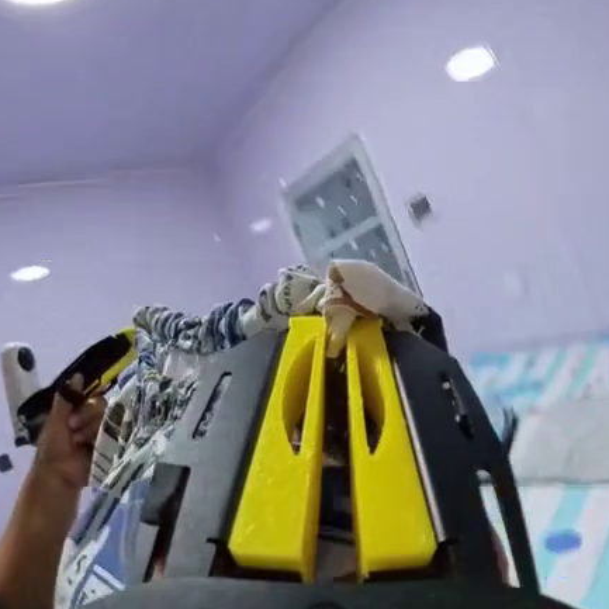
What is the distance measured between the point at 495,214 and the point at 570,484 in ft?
4.408

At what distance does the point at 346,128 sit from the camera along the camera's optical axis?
2239mm

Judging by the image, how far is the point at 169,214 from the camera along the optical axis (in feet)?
10.276

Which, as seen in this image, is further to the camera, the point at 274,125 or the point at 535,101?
the point at 274,125

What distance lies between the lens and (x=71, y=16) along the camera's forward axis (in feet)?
4.855

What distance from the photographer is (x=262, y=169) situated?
9.668 feet

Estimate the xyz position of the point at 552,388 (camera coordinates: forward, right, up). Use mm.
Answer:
(1170, 840, -284)

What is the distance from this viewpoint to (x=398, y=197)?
2085mm

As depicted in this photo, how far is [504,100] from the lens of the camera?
150.5cm

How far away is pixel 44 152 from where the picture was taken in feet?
7.688

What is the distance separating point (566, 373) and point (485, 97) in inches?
49.47

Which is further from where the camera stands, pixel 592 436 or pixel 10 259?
pixel 10 259

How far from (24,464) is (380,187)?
2.795 meters

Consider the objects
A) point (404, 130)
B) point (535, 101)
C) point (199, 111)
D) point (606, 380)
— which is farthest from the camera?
point (199, 111)

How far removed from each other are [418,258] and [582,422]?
142.5 centimetres

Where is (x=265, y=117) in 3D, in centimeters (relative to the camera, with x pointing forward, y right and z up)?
(279.1, -30.9, 139.1)

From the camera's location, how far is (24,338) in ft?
7.512
